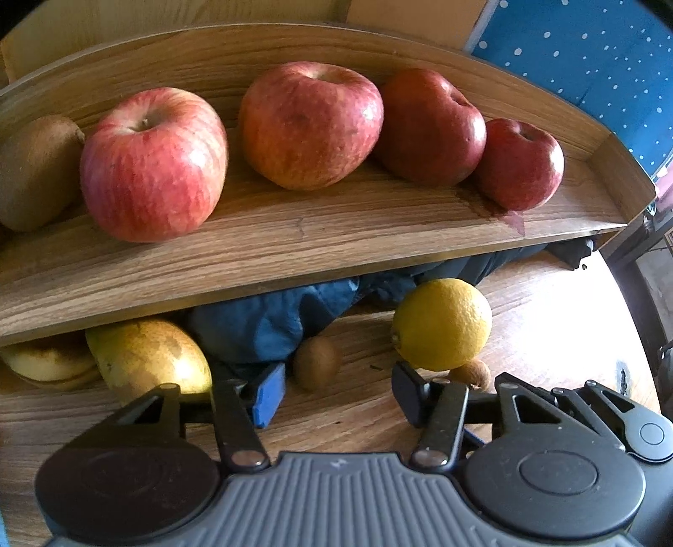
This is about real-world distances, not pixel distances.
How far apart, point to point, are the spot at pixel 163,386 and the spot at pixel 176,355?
2.9 cm
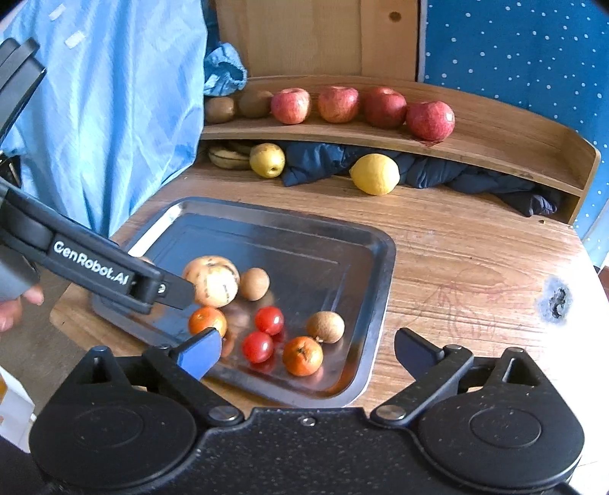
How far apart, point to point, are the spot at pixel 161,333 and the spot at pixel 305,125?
34.4 cm
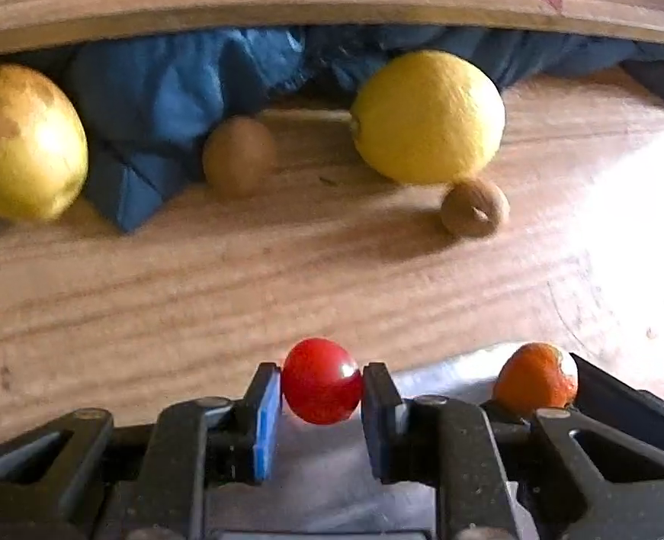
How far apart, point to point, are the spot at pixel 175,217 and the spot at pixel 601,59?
26.3 cm
